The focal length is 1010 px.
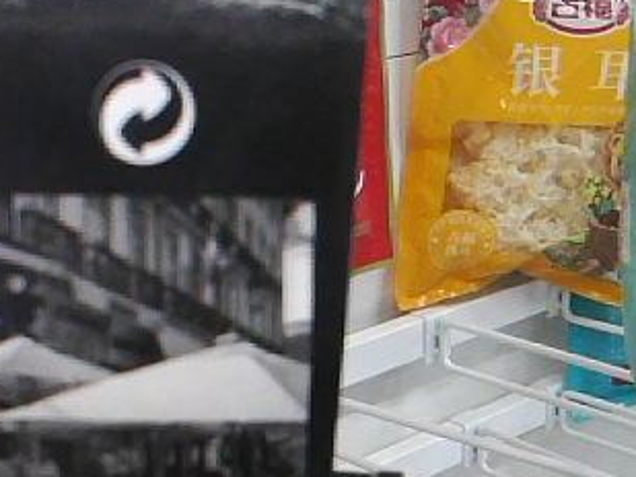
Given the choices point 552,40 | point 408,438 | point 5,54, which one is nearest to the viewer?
point 5,54

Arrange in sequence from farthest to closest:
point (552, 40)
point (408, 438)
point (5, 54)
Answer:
point (408, 438) > point (552, 40) > point (5, 54)

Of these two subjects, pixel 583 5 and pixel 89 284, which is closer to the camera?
pixel 89 284

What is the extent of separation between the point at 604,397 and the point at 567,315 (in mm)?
74

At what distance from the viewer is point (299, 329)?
0.272 ft

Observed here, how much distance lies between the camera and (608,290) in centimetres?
76.4

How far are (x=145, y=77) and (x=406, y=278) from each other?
2.138 ft

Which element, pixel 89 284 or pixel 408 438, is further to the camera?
pixel 408 438

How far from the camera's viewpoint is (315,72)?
0.262 feet

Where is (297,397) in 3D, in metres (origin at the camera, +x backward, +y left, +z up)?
(-0.085, 0.002, -0.013)

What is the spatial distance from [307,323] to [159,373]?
13 mm

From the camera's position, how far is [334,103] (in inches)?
3.15

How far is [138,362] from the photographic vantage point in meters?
0.080

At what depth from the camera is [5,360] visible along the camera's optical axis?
7.9cm

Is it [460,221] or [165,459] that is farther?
[460,221]

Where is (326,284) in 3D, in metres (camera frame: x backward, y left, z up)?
(-0.083, -0.001, -0.004)

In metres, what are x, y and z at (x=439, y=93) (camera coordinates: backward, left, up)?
(-0.693, -0.078, 0.095)

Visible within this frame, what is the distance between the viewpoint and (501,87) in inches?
27.09

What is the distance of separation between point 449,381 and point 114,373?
73.3 cm

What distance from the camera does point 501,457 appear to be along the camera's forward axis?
86.3 cm

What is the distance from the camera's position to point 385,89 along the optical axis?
0.636 m

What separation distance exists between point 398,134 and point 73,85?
25.12 inches
